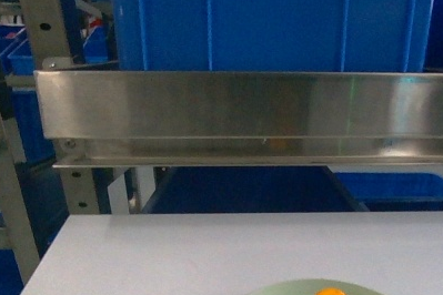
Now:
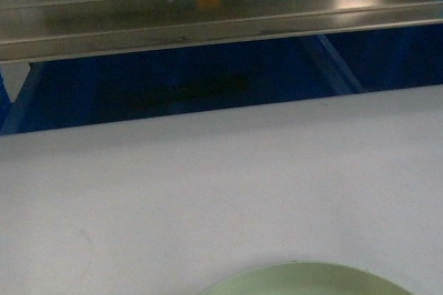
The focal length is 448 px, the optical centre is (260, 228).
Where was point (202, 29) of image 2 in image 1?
[279, 158]
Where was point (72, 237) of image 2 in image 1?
[185, 266]
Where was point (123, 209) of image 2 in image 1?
[217, 255]
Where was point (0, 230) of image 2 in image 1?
[142, 259]
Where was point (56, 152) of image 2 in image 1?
[177, 225]
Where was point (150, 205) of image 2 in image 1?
[234, 255]
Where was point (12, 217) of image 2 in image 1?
[149, 254]
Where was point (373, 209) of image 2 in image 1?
[378, 270]
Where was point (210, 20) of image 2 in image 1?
[284, 153]
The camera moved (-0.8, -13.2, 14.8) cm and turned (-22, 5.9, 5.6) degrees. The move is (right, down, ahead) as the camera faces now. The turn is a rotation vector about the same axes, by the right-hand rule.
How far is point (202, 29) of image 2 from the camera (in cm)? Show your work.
Same point in image 1: (279, 158)
Lens distortion: small
Corrected for the turn = (279, 158) rotated by (22, -5.9, -5.6) degrees = (214, -40)
Shift in y = -40 - 29 = -69 px
Pixels from centre = -40 - 228 = -268 px
Depth = (focal length * move down - pixels from centre * move ahead) / shift = (448 * (-13.2) - (-268) * 14.8) / (-69) = (-5913.6 - (-3966.4)) / (-69) = -1947.2 / (-69) = 28.2 cm
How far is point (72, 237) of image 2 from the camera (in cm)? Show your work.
Same point in image 1: (185, 266)
Lens distortion: small
Corrected for the turn = (185, 266) rotated by (22, -5.9, -5.6) degrees = (128, 99)
Shift in y = 99 - 237 = -138 px
Pixels from centre = 99 - 228 = -129 px
Depth = (focal length * move down - pixels from centre * move ahead) / shift = (448 * (-13.2) - (-129) * 14.8) / (-138) = (-5913.6 - (-1909.2)) / (-138) = -4004.4 / (-138) = 29.0 cm
